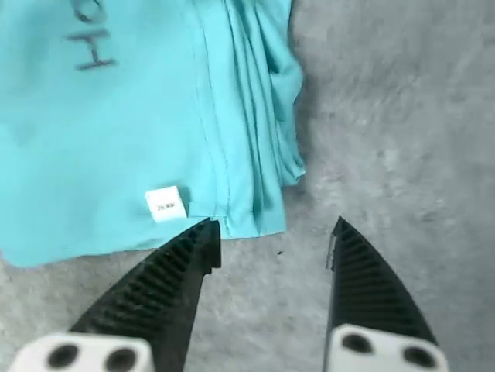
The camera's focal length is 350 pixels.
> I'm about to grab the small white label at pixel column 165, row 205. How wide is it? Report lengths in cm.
2 centimetres.
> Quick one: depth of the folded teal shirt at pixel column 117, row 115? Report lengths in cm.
17 centimetres.
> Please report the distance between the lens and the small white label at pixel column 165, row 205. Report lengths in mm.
177 millimetres.
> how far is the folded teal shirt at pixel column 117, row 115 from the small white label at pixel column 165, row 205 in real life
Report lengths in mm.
49 millimetres.
